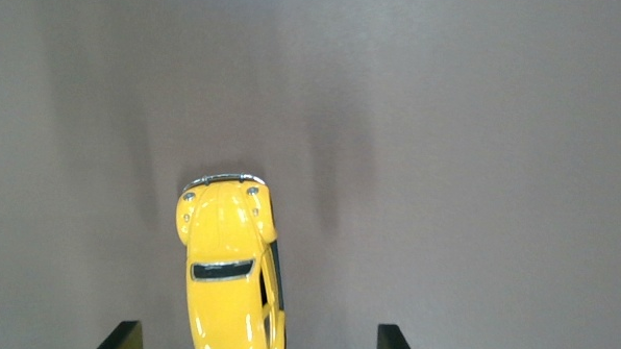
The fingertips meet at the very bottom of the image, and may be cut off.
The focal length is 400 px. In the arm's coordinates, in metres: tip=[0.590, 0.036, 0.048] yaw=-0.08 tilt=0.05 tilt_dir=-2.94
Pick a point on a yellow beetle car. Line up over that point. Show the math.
Yellow beetle car: at (226, 230)
Where the gripper would land: (268, 307)
Gap right in the picture ≈ -0.019 m
Gap up in the picture ≈ 0.037 m
Picture right, in the arm's axes = (cos(yaw), sin(yaw)) = (cos(-0.08), sin(-0.08)) = (0.997, -0.080)
Picture up, in the arm's axes = (-sin(yaw), cos(yaw)) = (0.080, 0.997)
Move = gap right × picture right + gap up × picture up = -0.019 × (0.997, -0.080) + 0.037 × (0.080, 0.997) = (-0.016, 0.038) m
New position = tip + move = (0.590, 0.036) + (-0.016, 0.038) = (0.574, 0.074) m
Distance to move = √((-0.016)² + 0.038²) = 0.041 m
Lined up already (within 0.02 m)? 0.041 ≥ 0.02, so no
